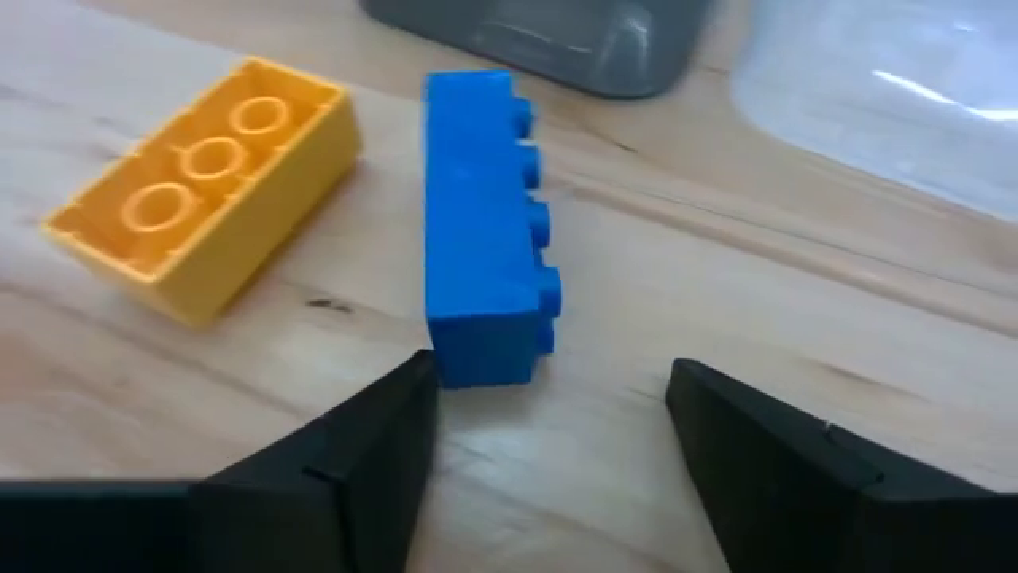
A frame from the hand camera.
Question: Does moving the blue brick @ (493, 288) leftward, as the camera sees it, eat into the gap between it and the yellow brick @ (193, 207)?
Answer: Yes.

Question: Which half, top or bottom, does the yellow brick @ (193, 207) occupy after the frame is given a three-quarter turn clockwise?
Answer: Bottom.

